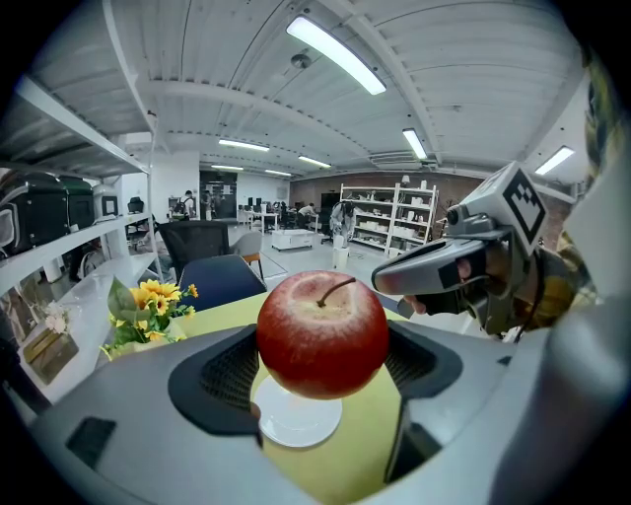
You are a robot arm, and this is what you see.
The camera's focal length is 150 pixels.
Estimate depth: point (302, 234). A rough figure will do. 3.60 metres
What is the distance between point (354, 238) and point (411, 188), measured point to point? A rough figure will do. 2.32 metres
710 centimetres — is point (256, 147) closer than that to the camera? yes
